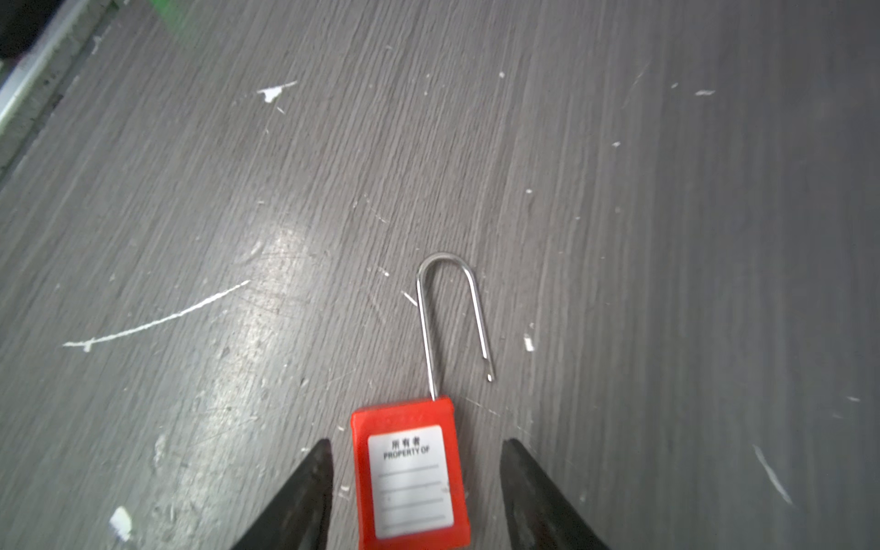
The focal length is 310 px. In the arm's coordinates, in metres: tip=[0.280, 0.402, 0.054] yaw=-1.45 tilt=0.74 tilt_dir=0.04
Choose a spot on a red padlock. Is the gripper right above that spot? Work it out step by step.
Red padlock: pixel (409, 475)
Spot straight below the gripper: (412, 437)
Gap right in the image: about -0.001 m
Gap up in the image: about -0.013 m
Image right, in the arm's axes = (cos(yaw), sin(yaw)) = (cos(-1.45), sin(-1.45)) = (0.121, -0.993)
Image up, in the arm's axes = (-sin(yaw), cos(yaw)) = (0.993, 0.121)
Move = gap right * image right + gap up * image up = -0.001 * (0.121, -0.993) + (-0.013) * (0.993, 0.121) = (-0.013, -0.001) m
New position = tip + move = (0.280, 0.402) + (-0.013, -0.001) = (0.267, 0.401) m
Length of the move = sqrt((-0.013)^2 + (-0.001)^2) = 0.013 m
Lined up (within 0.02 m)? 0.013 < 0.02, so yes
